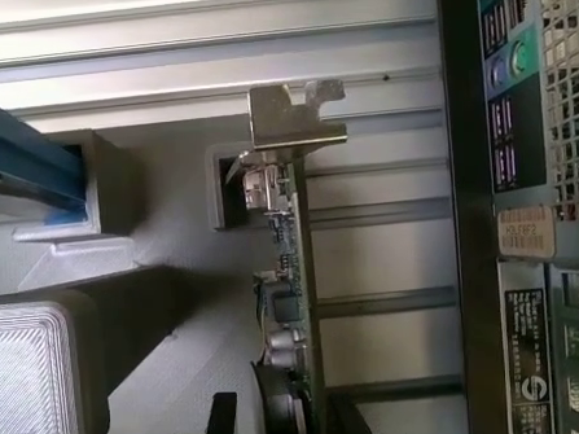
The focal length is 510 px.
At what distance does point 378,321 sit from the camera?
0.743ft

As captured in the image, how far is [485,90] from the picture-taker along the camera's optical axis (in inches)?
8.41

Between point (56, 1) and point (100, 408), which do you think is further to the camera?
point (56, 1)

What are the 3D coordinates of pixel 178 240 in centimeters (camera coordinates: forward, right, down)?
(21.5, -4.8, 1.0)

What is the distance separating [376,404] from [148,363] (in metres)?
0.10

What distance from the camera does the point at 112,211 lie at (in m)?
0.19

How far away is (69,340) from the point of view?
79 mm

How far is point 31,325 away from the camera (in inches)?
3.02

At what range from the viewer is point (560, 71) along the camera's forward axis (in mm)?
167

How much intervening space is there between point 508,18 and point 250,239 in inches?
4.99

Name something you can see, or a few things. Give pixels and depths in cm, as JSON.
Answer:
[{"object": "gpu", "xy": [292, 311], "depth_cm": 14.7}]

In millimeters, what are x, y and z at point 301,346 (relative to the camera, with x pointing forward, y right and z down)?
(146, 3, 37)

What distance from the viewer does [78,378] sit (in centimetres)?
7.9

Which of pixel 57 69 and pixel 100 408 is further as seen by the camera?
pixel 57 69

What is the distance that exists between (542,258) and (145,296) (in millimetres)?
136

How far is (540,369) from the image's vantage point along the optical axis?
211mm

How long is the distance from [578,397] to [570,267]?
7.3cm
